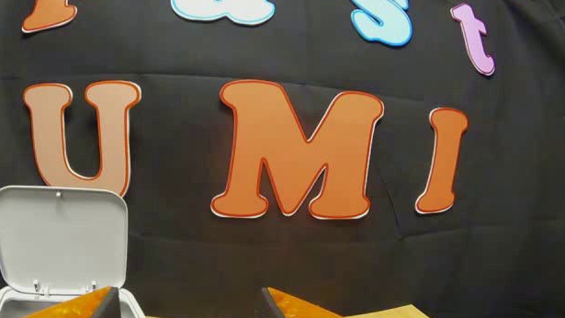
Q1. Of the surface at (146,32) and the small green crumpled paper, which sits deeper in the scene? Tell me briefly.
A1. I can't spot any small green crumpled paper.

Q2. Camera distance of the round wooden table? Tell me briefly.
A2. I can't spot any round wooden table.

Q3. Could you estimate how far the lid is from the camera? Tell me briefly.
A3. That's 311 mm.

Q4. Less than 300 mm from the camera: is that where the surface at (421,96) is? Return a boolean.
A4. false

